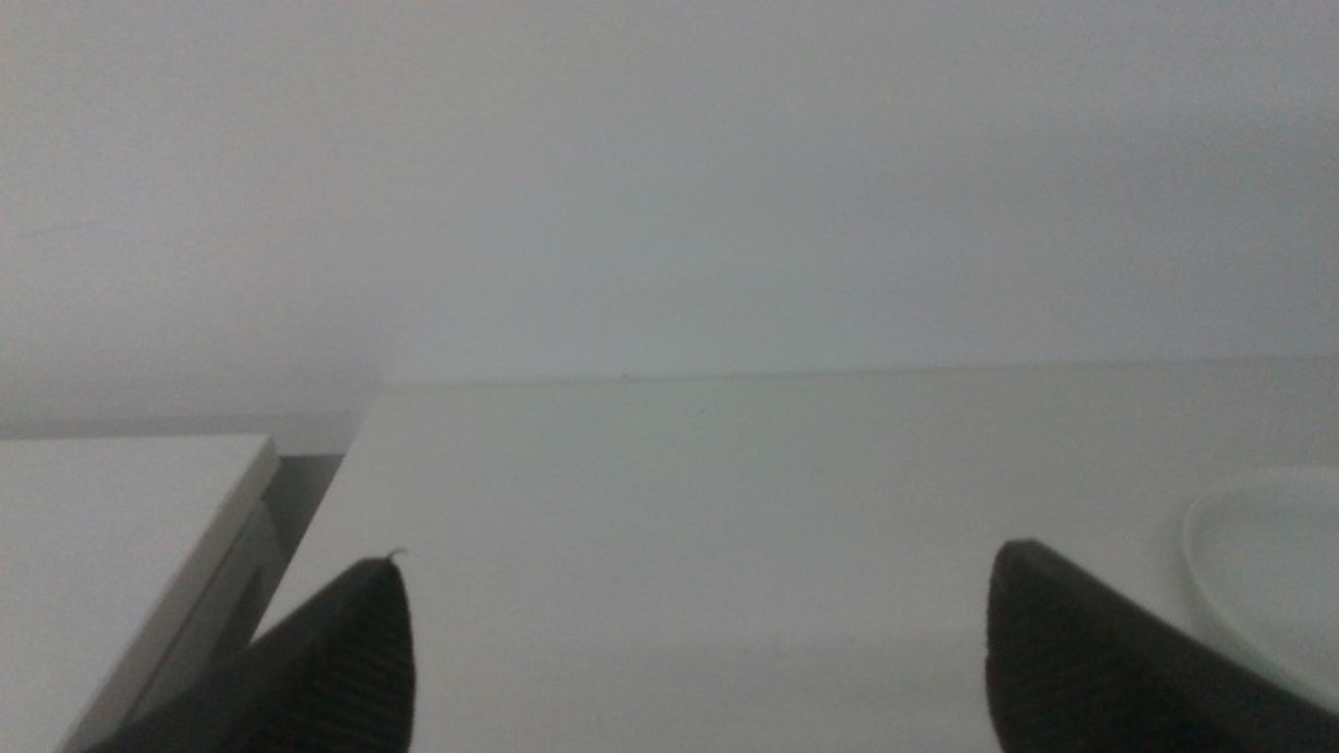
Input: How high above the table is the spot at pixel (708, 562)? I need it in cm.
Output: 0.0 cm
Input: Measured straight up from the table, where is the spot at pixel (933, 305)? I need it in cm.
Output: 4.3 cm
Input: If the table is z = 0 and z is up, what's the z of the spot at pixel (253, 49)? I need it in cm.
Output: 22.7 cm
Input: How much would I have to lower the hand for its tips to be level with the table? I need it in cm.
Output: 24.2 cm
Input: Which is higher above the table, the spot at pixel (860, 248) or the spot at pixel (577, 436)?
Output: the spot at pixel (860, 248)
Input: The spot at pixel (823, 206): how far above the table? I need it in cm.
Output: 11.7 cm
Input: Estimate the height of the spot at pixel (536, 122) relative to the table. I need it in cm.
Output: 17.8 cm
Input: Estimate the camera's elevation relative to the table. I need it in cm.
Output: 32.5 cm
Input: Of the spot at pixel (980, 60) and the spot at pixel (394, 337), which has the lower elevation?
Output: the spot at pixel (394, 337)
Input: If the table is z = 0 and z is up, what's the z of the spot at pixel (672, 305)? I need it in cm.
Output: 5.0 cm
